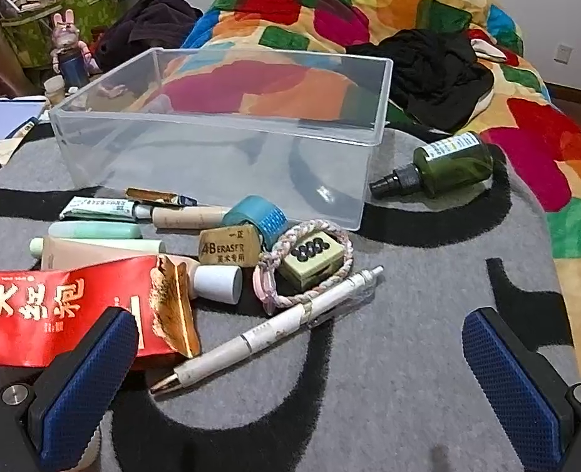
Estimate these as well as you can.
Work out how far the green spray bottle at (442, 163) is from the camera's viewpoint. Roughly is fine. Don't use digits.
Two hundred sixty-two millimetres.
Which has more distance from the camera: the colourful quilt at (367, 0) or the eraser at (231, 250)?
The colourful quilt.
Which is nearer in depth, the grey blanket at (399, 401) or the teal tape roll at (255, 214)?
The grey blanket.
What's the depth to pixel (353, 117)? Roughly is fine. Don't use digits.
Three hundred sixty millimetres.
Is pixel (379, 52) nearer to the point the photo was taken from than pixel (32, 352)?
No.
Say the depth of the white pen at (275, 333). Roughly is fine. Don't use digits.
One hundred ninety-two millimetres.
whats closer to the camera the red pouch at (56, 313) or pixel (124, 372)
Pixel (124, 372).
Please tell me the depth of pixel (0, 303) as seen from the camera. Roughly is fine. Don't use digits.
One hundred sixty-one millimetres.
